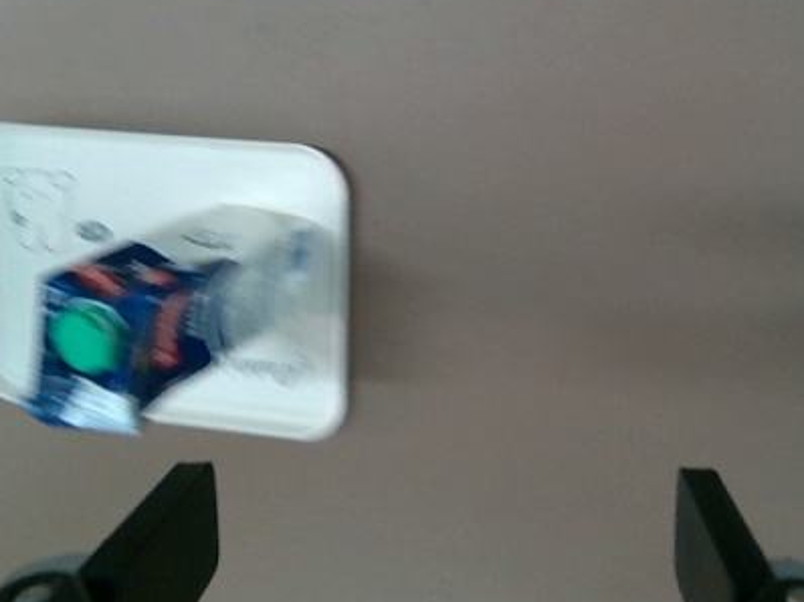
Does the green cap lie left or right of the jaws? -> left
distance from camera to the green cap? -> 37.8 cm
